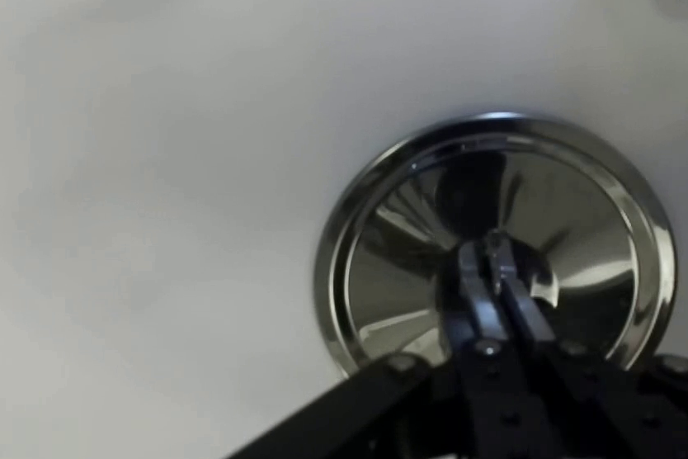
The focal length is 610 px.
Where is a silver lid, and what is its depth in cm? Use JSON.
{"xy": [504, 171], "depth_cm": 15.9}
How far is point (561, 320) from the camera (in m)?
0.172
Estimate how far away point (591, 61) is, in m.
0.151
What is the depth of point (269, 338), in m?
0.183
